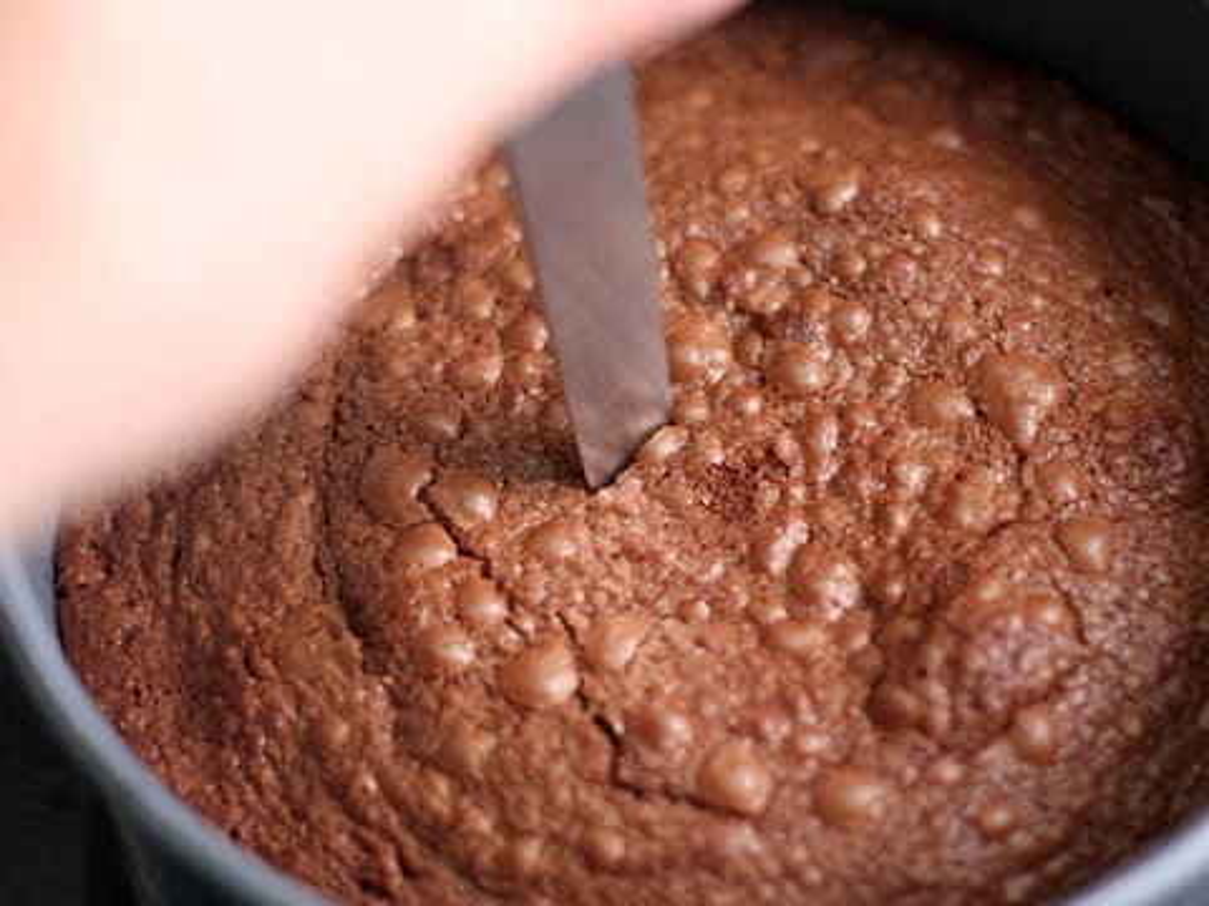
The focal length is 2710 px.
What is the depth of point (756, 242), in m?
0.447
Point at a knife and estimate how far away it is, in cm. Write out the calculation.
Position in the image: (593, 268)
Edge pixels: (573, 91), (618, 469)
Size in the image = sqrt((618 - 573)^2 + (469 - 91)^2) = 381 px
Actual size: about 5.5 cm
Distance = focal length * actual size / size in the image = 2710 * 5.5 / 381 = 39.1 cm
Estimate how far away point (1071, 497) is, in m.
0.416
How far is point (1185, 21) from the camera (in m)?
0.463
